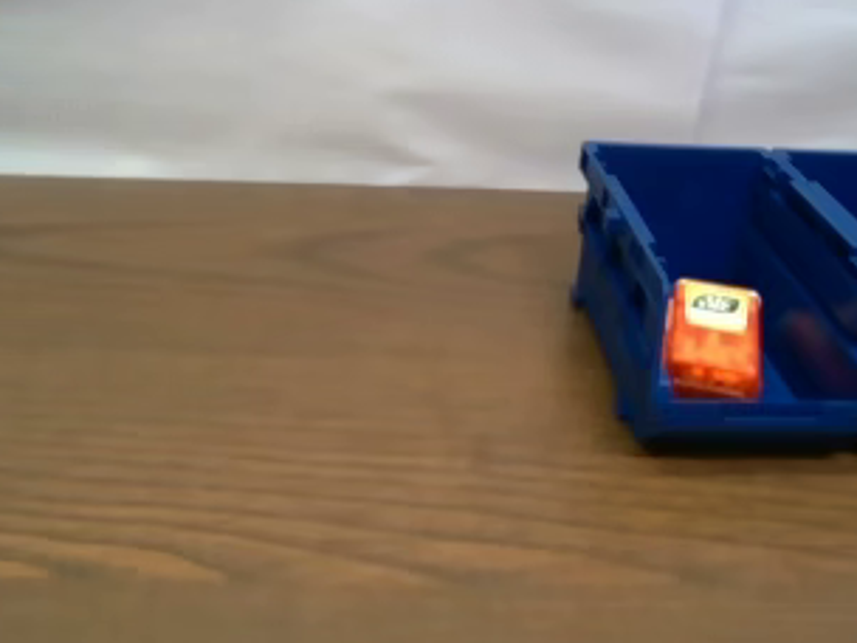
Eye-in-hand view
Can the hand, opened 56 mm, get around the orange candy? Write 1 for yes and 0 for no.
1
